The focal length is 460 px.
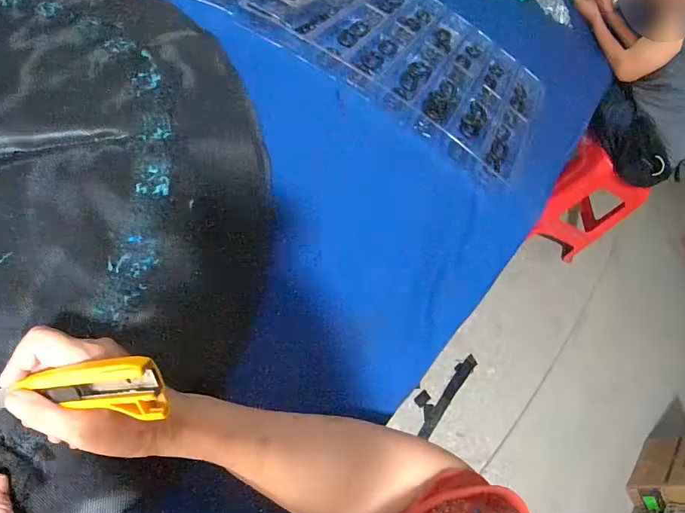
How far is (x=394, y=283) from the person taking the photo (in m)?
0.483

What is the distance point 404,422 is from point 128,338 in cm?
99.1

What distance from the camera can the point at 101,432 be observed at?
0.830 feet

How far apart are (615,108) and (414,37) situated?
873mm

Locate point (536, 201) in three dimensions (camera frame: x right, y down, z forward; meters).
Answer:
(0.285, -0.092, 0.636)

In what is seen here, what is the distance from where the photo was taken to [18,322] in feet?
1.026

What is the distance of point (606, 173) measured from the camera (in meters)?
1.331

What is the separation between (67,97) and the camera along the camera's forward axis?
1.361 ft

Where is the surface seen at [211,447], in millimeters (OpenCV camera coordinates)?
(-91, 132, 293)

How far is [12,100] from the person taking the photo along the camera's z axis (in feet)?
1.284

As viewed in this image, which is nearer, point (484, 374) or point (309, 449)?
point (309, 449)

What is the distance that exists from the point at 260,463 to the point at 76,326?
0.194 meters

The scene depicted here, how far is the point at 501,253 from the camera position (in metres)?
0.568

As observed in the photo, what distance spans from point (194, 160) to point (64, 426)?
281mm

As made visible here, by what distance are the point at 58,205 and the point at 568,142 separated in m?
0.780

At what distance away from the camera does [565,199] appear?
1.552m

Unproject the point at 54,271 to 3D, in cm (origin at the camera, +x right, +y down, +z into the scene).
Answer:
(-24.3, 0.3, 34.0)

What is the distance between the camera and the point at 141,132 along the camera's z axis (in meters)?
0.427

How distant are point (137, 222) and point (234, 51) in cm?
26.9
